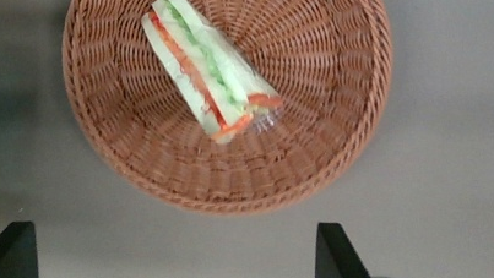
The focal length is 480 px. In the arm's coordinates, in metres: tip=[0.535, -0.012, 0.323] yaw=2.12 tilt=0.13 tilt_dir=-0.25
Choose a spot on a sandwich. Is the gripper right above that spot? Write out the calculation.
Sandwich: at (210, 70)
Where the gripper would land: (223, 74)
Offset right in the image ≈ -0.011 m
Offset up in the image ≈ 0.002 m
Image right, in the arm's axes = (cos(yaw), sin(yaw)) = (cos(2.12), sin(2.12)) = (-0.522, 0.853)
Image up, in the arm's axes = (-sin(yaw), cos(yaw)) = (-0.853, -0.522)
Move = offset right × image right + offset up × image up = -0.011 × (-0.522, 0.853) + 0.002 × (-0.853, -0.522) = (0.004, -0.010) m
Target = tip + move = (0.535, -0.012) + (0.004, -0.010) = (0.539, -0.022) m
Length of the move = √(0.004² + (-0.010)²) = 0.011 m
Lined up (within 0.02 m)? 0.011 < 0.02, so yes
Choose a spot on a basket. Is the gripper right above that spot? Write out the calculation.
Basket: at (335, 11)
Where the gripper would land: (223, 74)
Offset right in the image ≈ 0.097 m
Offset up in the image ≈ 0.039 m
Image right, in the arm's axes = (cos(yaw), sin(yaw)) = (cos(2.12), sin(2.12)) = (-0.522, 0.853)
Image up, in the arm's axes = (-sin(yaw), cos(yaw)) = (-0.853, -0.522)
Move = offset right × image right + offset up × image up = 0.097 × (-0.522, 0.853) + 0.039 × (-0.853, -0.522) = (-0.084, 0.062) m
Target = tip + move = (0.535, -0.012) + (-0.084, 0.062) = (0.451, 0.050) m
Length of the move = √((-0.084)² + 0.062²) = 0.104 m
Lined up (within 0.02 m)? 0.104 ≥ 0.02, so no
